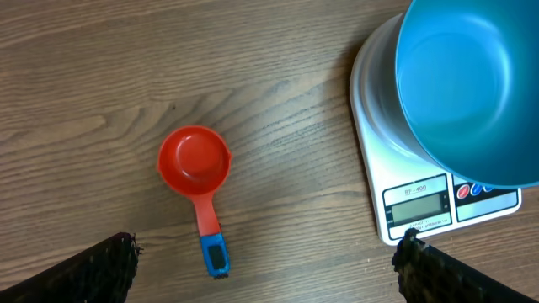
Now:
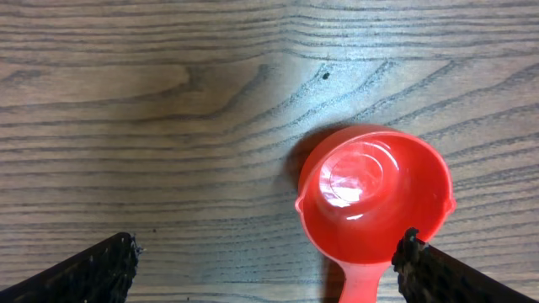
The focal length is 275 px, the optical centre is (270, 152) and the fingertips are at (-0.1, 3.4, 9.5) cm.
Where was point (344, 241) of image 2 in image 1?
[193, 187]
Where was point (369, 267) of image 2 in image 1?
[204, 195]
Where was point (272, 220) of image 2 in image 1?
[161, 188]
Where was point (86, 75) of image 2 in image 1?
[53, 129]
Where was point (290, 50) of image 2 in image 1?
[154, 99]
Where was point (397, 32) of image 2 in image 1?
[204, 81]
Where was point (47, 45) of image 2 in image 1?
[31, 117]
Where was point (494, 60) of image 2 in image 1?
[255, 85]
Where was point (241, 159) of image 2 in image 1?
[138, 157]
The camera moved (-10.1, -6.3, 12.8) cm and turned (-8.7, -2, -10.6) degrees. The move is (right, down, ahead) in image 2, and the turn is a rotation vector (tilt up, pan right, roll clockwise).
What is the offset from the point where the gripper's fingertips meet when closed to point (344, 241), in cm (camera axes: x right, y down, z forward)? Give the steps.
Match in image 1: (193, 187)
Lens distortion: small
Corrected for the turn = (193, 187) rotated by (8.7, 2, 10.6) degrees = (202, 131)
Parallax in x = 202 − 344 = -142 px
Pixels from centre = 202 − 270 = -68 px
Depth = (focal length × move right − pixels from centre × move ahead) / parallax = (275 × (-10.1) − (-68) × 12.8) / (-142) = (-2777.5 − (-870.4)) / (-142) = -1907.1 / (-142) = 13.4 cm
Right of the camera = (x − centre x) × depth / focal length = (344 − 270) × 13.4 / 275 = 3.6 cm
Down from the camera = (y − centre y) × depth / focal length = (241 − 152) × 13.4 / 275 = 4.3 cm
From the fingertips = (right, down, depth) − fingertips = (3.6, 4.3, 13.4) − (-0.1, 3.4, 9.5) = (3.7, 0.9, 3.9) cm
Between the fingers? no
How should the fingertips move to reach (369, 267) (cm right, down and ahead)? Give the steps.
Match in image 1: (204, 195)
Lens distortion: small
Corrected for the turn = (204, 195) rotated by (8.7, 2, 10.6) degrees = (212, 141)
Parallax in x = 212 − 369 = -157 px
Pixels from centre = 212 − 270 = -58 px
Depth = (focal length × move right − pixels from centre × move ahead) / parallax = (275 × (-10.1) − (-58) × 12.8) / (-157) = (-2777.5 − (-742.4)) / (-157) = -2035.1 / (-157) = 13.0 cm
Right of the camera = (x − centre x) × depth / focal length = (369 − 270) × 13.0 / 275 = 4.7 cm
Down from the camera = (y − centre y) × depth / focal length = (267 − 152) × 13.0 / 275 = 5.4 cm
From the fingertips = (right, down, depth) − fingertips = (4.7, 5.4, 13.0) − (-0.1, 3.4, 9.5) = (4.8, 2.0, 3.5) cm
Between the fingers? no
